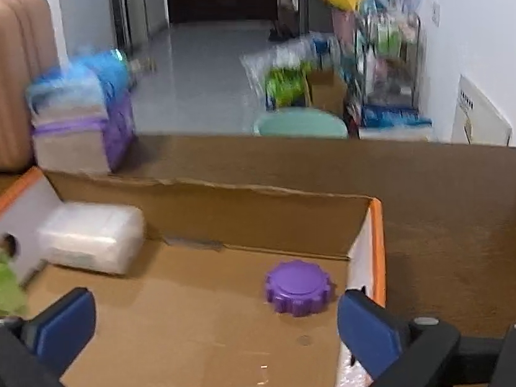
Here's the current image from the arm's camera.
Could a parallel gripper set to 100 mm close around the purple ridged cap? Yes.
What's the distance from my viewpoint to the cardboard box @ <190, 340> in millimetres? I'd estimate 347 mm.
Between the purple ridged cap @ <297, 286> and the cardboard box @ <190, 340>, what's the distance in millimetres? Straight line: 96 mm.
